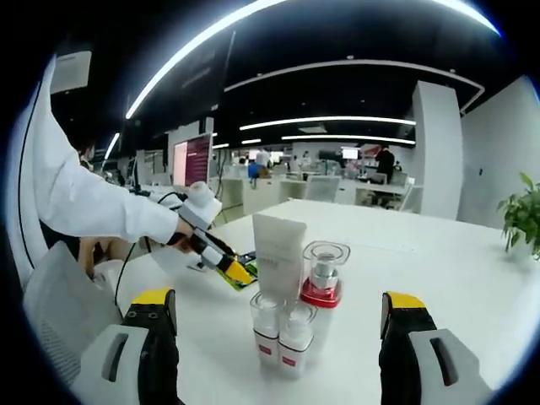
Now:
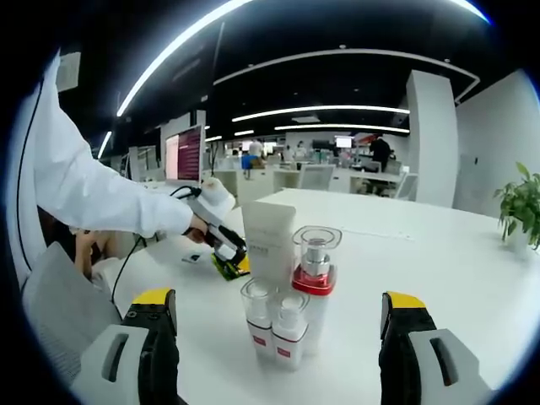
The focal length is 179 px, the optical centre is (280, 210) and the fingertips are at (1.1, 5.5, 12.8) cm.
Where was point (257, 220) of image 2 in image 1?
[269, 234]
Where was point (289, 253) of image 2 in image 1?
[299, 267]
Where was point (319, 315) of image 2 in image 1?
[325, 327]
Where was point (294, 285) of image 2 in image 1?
[301, 298]
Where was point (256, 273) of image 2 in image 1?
[265, 285]
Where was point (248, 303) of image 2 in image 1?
[256, 313]
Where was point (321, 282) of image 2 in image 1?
[328, 295]
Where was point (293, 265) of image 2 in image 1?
[301, 278]
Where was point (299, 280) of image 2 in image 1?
[307, 293]
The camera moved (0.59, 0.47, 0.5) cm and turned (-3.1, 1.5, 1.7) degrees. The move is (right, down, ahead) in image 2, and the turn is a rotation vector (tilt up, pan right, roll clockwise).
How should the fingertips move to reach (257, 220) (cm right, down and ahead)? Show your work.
Same point in image 1: (269, 234)
Lens distortion: small
Corrected for the turn = (269, 234) rotated by (3.1, -1.5, -1.7) degrees = (265, 225)
Disparity in x = 265 - 257 = 8 px, too small to triangulate
Estimated depth ≈ 16.4 cm
Right of the camera = (x - centre x) · depth / focal length = (257 - 280) · 16.4 / 179 = -2.1 cm
Down from the camera = (y - centre y) · depth / focal length = (220 - 210) · 16.4 / 179 = 0.9 cm
Offset = (right, down, depth) - fingertips = (-2.1, 0.9, 16.4) - (1.1, 5.5, 12.8) = (-3.2, -4.6, 3.6) cm
Is that point where the fingertips would close? no
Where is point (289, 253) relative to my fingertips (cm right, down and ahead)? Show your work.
Same point in image 1: (299, 267)
Lens distortion: small
Corrected for the turn = (299, 267) rotated by (3.1, -1.5, -1.7) degrees = (296, 256)
Disparity in x = 296 - 289 = 7 px, too small to triangulate
Estimated depth ≈ 15.4 cm
Right of the camera = (x - centre x) · depth / focal length = (289 - 280) · 15.4 / 179 = 0.8 cm
Down from the camera = (y - centre y) · depth / focal length = (253 - 210) · 15.4 / 179 = 3.7 cm
Offset = (right, down, depth) - fingertips = (0.8, 3.7, 15.4) - (1.1, 5.5, 12.8) = (-0.3, -1.8, 2.6) cm
Is that point where the fingertips would close? no
